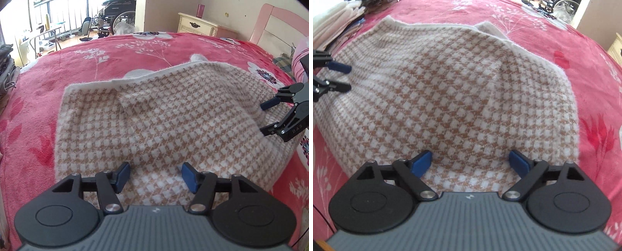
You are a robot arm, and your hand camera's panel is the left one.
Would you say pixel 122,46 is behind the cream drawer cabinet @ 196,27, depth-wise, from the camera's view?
No
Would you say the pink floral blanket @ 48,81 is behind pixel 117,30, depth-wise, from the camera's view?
No
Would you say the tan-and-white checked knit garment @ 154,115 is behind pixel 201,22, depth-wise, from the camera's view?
No
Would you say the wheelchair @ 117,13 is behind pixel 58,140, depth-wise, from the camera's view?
Yes
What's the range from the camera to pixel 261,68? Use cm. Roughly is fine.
56 cm
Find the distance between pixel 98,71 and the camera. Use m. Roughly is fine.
0.33 m
